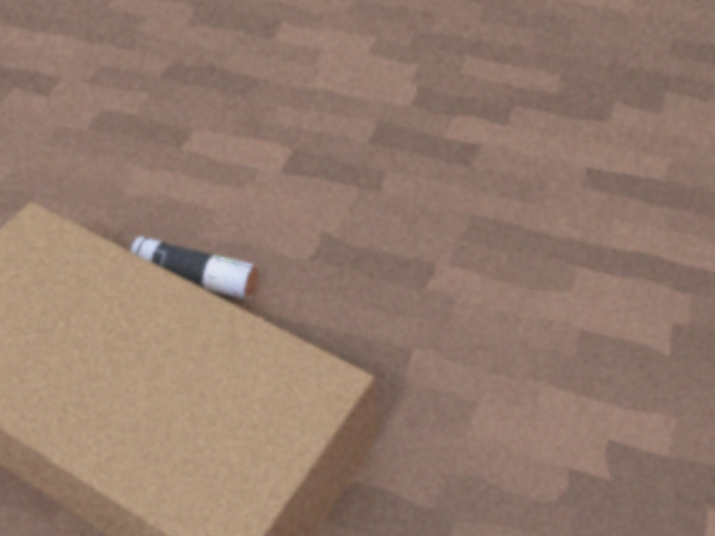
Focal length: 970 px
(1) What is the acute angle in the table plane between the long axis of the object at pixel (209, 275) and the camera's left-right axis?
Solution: 18 degrees
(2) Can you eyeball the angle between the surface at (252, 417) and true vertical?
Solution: 90 degrees
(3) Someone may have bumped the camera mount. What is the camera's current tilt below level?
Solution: 52 degrees
